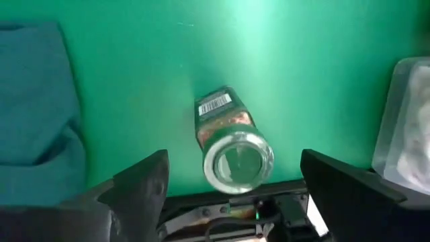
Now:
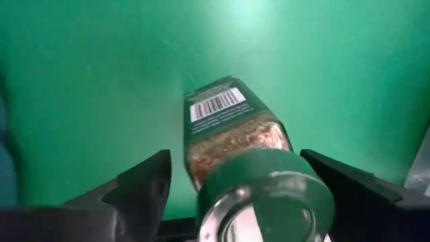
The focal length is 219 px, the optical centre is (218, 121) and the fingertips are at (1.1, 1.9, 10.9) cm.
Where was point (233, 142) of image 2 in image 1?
[221, 123]
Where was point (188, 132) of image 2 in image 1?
[197, 121]
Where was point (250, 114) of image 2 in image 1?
[232, 108]
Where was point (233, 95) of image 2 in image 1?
[225, 98]
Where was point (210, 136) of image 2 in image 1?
[209, 121]
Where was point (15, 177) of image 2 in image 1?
[84, 162]
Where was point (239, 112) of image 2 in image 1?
[226, 108]
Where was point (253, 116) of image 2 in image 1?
[234, 109]
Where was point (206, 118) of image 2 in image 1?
[208, 112]
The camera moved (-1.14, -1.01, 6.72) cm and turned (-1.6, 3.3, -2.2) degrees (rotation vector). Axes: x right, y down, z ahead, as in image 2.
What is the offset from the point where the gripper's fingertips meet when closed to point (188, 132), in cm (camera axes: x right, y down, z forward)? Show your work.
In image 1: (197, 121)
Lens distortion: small
With the camera's turn undone = (197, 121) rotated by (1.6, -3.3, 2.2) degrees = (184, 114)
Parallax in y = 114 - 132 = -18 px
Pixels from centre = 114 - 121 = -7 px
Depth = (focal length * move down - pixels from centre * move ahead) / parallax = (219 * (-1.01) - (-7) * 6.72) / (-18) = (-221.19 - (-47.04)) / (-18) = -174.15 / (-18) = 9.7 cm
Right of the camera = (x - centre x) * depth / focal length = (188 - 218) * 9.7 / 219 = -1.3 cm
Down from the camera = (y - centre y) * depth / focal length = (132 - 121) * 9.7 / 219 = 0.5 cm
From the fingertips = (right, down, depth) - fingertips = (-1.3, 0.5, 9.7) - (1.1, 1.9, 10.9) = (-2.4, -1.4, -1.2) cm
Is that point where the fingertips would close? maybe
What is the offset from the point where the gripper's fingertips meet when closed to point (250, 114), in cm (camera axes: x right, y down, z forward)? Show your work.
In image 1: (232, 108)
Lens distortion: small
With the camera's turn undone = (232, 108) rotated by (1.6, -3.3, 2.2) degrees = (220, 102)
Parallax in x = 220 - 250 = -30 px
Pixels from centre = 220 - 218 = 2 px
Depth = (focal length * move right - pixels from centre * move ahead) / parallax = (219 * (-1.14) - 2 * 6.72) / (-30) = (-249.66 - 13.44) / (-30) = -263.1 / (-30) = 8.8 cm
Right of the camera = (x - centre x) * depth / focal length = (250 - 218) * 8.8 / 219 = 1.3 cm
Down from the camera = (y - centre y) * depth / focal length = (114 - 121) * 8.8 / 219 = -0.3 cm
From the fingertips = (right, down, depth) - fingertips = (1.3, -0.3, 8.8) - (1.1, 1.9, 10.9) = (0.2, -2.2, -2.1) cm
Is that point where the fingertips would close? no
